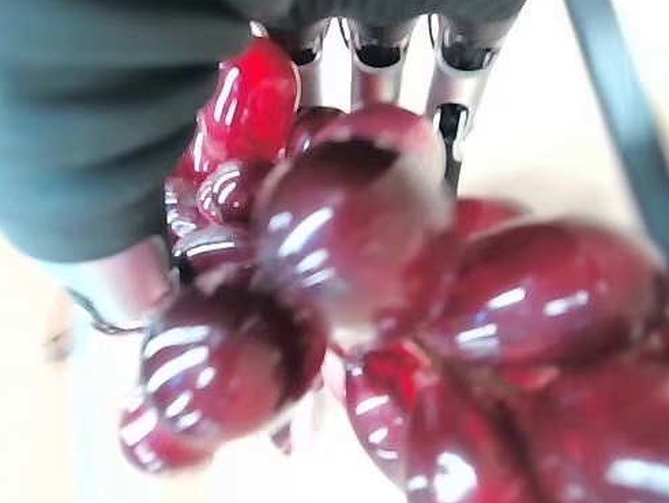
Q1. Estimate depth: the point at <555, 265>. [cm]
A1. Depth: 8.6 cm.

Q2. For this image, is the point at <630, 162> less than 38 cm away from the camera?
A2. Yes.

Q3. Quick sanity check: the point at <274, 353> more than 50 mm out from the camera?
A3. Yes.

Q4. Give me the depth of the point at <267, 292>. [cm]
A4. About 8.8 cm from the camera.

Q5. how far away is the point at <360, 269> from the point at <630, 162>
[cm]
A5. The distance is about 14.6 cm.

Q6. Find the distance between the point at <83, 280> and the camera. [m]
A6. Depth: 0.078 m.

